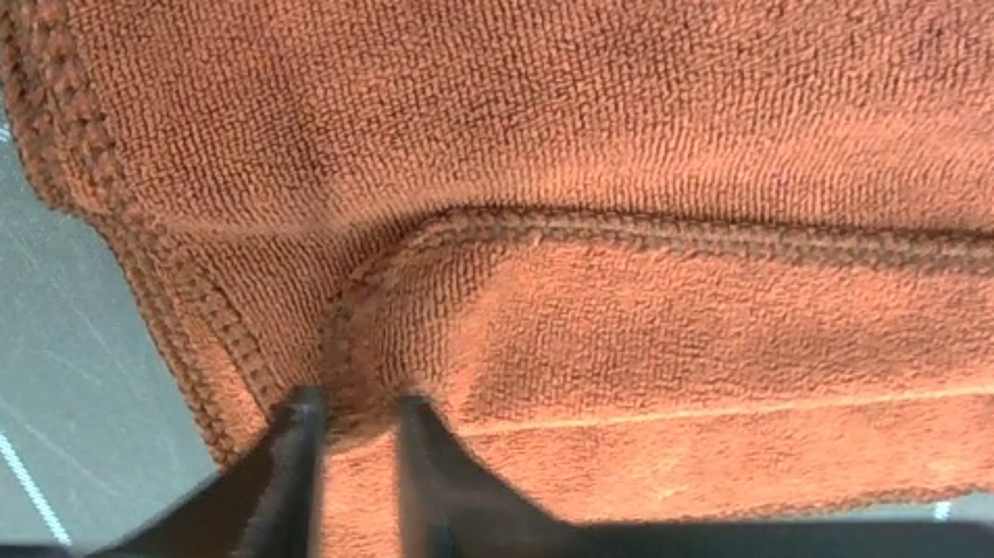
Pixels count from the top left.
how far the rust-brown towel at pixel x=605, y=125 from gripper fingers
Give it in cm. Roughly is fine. 7
